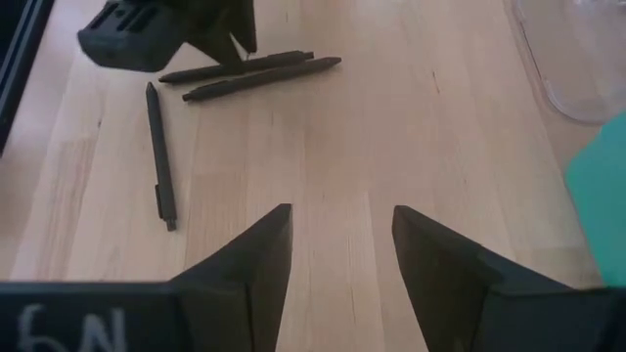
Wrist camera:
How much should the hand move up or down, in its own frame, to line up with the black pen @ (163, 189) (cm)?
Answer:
down by 4.3 cm
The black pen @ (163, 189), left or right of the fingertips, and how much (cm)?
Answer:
left by 13.1 cm
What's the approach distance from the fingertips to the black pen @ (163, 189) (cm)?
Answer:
approx. 13.8 cm
